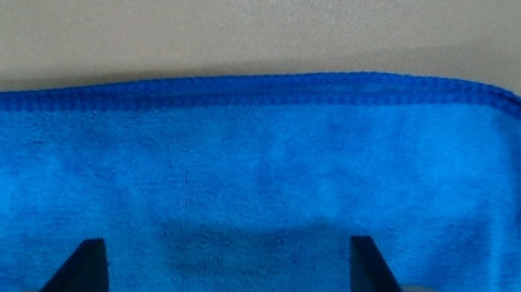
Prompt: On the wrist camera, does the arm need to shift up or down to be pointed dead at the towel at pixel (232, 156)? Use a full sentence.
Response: In the camera picture, the jaws need to travel toward the towel at pixel (232, 156) by going up.

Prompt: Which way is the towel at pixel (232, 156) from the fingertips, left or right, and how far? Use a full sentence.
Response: Relative to the jaws, the side-to-side position of the towel at pixel (232, 156) is 2 millimetres right.

